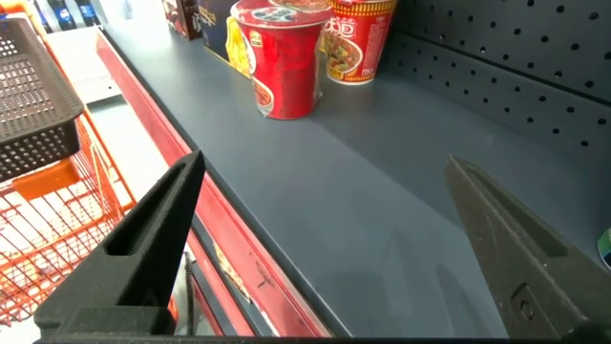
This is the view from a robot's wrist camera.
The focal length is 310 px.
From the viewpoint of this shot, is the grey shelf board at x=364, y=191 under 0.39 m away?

yes

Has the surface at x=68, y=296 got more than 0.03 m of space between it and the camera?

yes

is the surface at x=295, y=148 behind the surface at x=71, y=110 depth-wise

no

